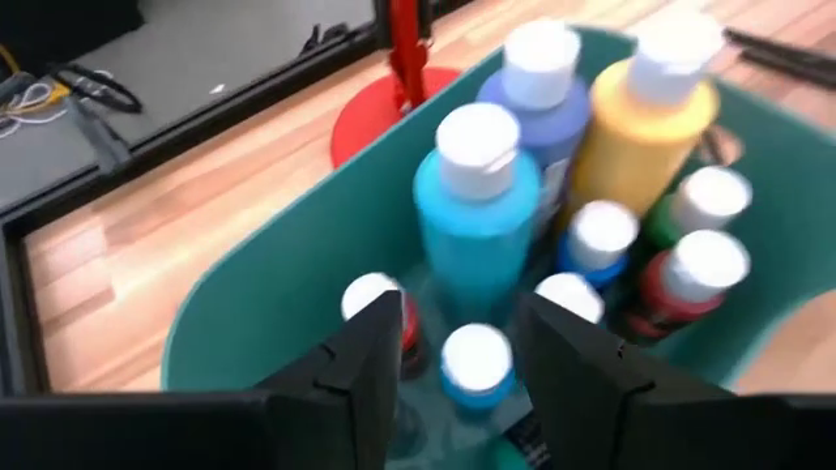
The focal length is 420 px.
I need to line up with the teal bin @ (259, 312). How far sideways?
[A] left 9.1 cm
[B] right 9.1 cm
[A]
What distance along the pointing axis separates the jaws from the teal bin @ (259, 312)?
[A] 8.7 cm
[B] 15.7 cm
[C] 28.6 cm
[A]
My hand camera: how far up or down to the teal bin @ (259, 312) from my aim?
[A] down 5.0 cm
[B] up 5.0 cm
[A]
